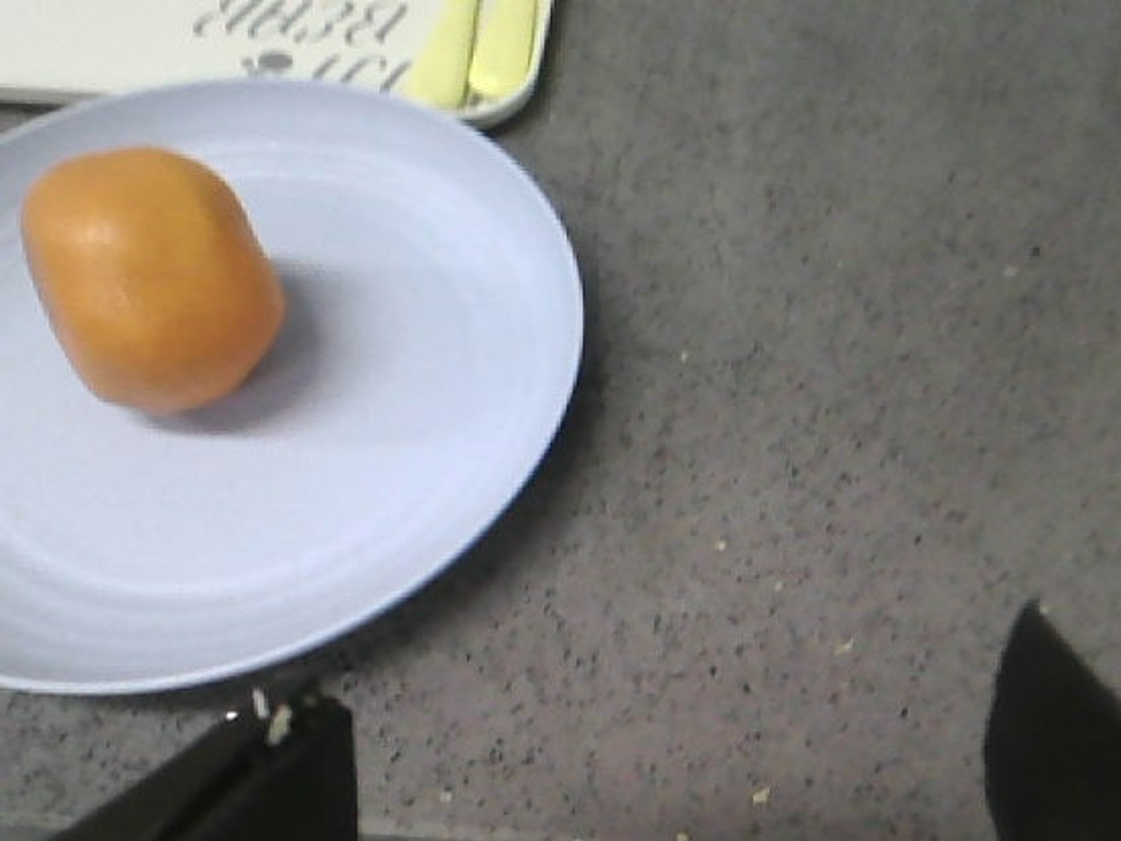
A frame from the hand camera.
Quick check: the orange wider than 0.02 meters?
yes
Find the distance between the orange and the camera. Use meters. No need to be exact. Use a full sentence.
The image puts the orange at a depth of 0.25 meters.
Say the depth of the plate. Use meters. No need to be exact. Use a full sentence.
Looking through the camera, the plate is about 0.29 meters away.
